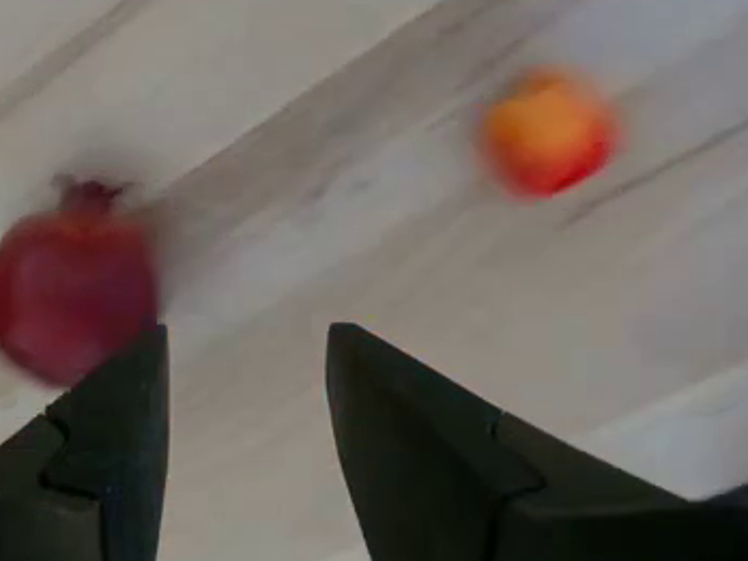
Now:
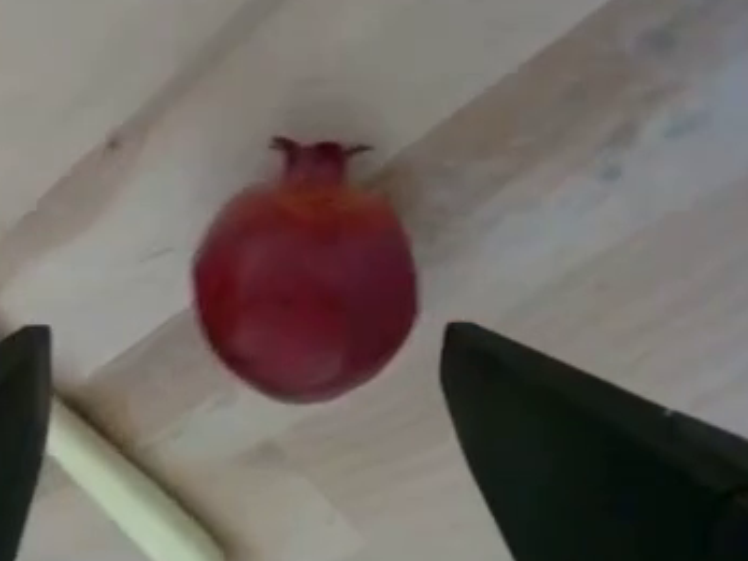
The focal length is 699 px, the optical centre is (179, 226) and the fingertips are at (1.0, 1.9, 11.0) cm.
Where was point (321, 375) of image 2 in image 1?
[84, 368]
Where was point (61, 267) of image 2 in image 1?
out of view
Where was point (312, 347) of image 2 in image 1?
[77, 346]
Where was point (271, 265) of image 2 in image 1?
[46, 281]
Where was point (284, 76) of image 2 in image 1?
[72, 122]
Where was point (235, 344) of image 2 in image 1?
[15, 343]
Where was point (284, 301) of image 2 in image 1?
[57, 312]
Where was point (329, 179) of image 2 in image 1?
[97, 213]
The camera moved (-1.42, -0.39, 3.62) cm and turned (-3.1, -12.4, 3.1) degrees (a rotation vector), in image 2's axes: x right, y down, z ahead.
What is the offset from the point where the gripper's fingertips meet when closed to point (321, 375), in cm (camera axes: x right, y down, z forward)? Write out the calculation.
Same point in image 1: (84, 368)
Lens distortion: small
Corrected for the turn = (84, 368) rotated by (3.1, 12.4, -3.1) degrees = (243, 329)
Shift in x = 243 - 321 = -78 px
Pixels from centre = 243 - 179 = 64 px
Depth = (focal length · move right - pixels from centre · move ahead) / shift = (699 · (-1.42) - 64 · 3.62) / (-78) = (-992.58 - 231.68) / (-78) = -1224.26 / (-78) = 15.7 cm
Right of the camera = (x - centre x) · depth / focal length = (321 - 179) · 15.7 / 699 = 3.2 cm
Down from the camera = (y - centre y) · depth / focal length = (375 - 226) · 15.7 / 699 = 3.3 cm
From the fingertips = (right, down, depth) - fingertips = (3.2, 3.3, 15.7) - (1.0, 1.9, 11.0) = (2.2, 1.4, 4.7) cm
Between the fingers? no
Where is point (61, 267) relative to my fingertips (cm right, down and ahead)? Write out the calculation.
Same point in image 1: out of view, so can't triangulate
Depth ≈ 20.6 cm
Right of the camera = (x - centre x) · depth / focal length = (61 - 179) · 20.6 / 699 = -3.5 cm
Down from the camera = (y - centre y) · depth / focal length = (267 - 226) · 20.6 / 699 = 1.2 cm
From the fingertips = (right, down, depth) - fingertips = (-3.5, 1.2, 20.6) - (1.0, 1.9, 11.0) = (-4.5, -0.7, 9.6) cm
Between the fingers? no
